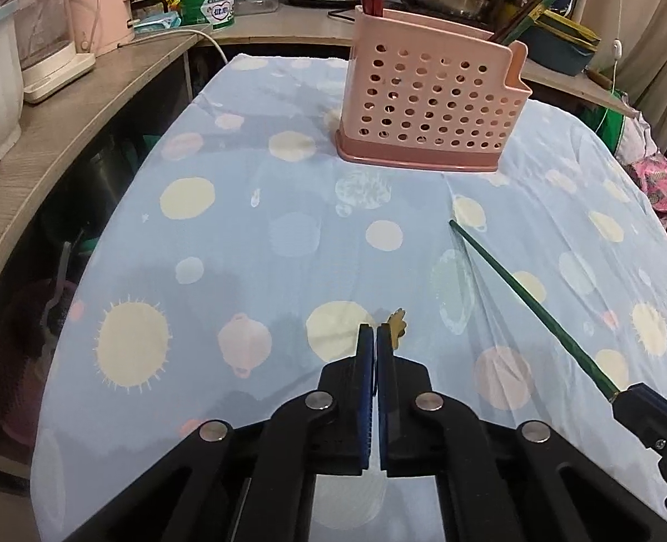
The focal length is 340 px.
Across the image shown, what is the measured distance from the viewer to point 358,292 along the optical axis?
0.784 ft

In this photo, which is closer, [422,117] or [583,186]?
[422,117]

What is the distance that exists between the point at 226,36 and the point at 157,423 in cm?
67.1

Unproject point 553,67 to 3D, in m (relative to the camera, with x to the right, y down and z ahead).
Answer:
(0.546, -0.511, 0.616)

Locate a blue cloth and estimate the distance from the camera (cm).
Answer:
(263, 245), 25.6 cm

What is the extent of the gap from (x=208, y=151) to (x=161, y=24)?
20.10 inches

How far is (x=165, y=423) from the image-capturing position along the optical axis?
6.88 inches

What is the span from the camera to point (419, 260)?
258 mm

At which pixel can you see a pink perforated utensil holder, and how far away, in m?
[429, 106], 0.275 m

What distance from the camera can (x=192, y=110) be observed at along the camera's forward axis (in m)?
0.37

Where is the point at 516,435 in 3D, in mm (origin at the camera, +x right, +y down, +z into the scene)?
(40, 39, 64)

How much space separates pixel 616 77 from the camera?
843 mm

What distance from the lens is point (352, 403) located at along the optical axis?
3.29 inches

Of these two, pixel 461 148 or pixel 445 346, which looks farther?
pixel 461 148

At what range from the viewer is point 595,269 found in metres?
0.26

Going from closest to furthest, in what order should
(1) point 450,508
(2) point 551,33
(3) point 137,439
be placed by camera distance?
(1) point 450,508 → (3) point 137,439 → (2) point 551,33

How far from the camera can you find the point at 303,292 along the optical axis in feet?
0.77

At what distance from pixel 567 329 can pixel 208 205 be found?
0.32 m

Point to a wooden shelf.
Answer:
(16, 154)

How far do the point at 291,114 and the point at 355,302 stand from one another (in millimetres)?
250
